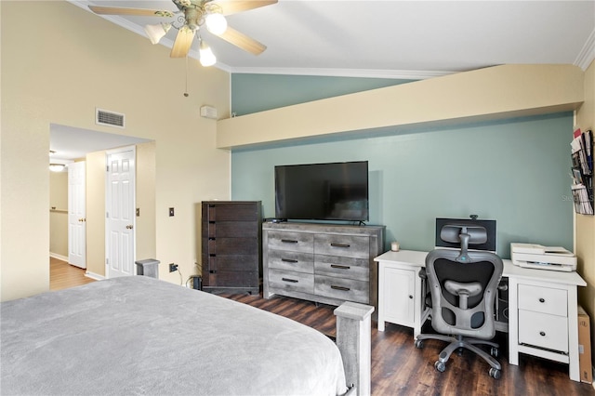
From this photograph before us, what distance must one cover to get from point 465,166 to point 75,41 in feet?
13.4

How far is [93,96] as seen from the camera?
3100 mm

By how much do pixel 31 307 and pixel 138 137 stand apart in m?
2.34

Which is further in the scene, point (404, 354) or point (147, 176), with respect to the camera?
point (147, 176)

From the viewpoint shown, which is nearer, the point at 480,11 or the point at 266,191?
the point at 480,11

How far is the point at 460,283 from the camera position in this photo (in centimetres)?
230

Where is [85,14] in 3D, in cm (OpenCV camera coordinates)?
(-212, -184, 300)

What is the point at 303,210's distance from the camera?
3.82 metres

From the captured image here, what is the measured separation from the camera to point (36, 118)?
8.87ft

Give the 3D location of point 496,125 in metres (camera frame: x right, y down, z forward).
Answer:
(1.94, -0.70, 2.93)

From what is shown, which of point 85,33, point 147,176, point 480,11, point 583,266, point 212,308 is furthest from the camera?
point 147,176

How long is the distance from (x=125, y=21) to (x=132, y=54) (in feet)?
1.06

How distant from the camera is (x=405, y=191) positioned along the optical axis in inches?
134

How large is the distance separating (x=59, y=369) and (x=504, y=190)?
3.44m

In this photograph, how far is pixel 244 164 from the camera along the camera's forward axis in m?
4.61

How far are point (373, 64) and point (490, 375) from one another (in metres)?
3.03

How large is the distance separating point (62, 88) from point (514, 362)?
459cm

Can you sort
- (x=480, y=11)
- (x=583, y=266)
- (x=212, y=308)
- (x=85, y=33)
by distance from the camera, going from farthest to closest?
(x=85, y=33) → (x=583, y=266) → (x=480, y=11) → (x=212, y=308)

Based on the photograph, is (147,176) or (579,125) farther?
(147,176)

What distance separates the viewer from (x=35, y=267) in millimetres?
2709

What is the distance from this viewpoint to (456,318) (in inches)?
91.0

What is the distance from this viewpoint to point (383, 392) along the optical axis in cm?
201

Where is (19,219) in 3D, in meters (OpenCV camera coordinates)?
(-2.41, 0.19, 2.60)
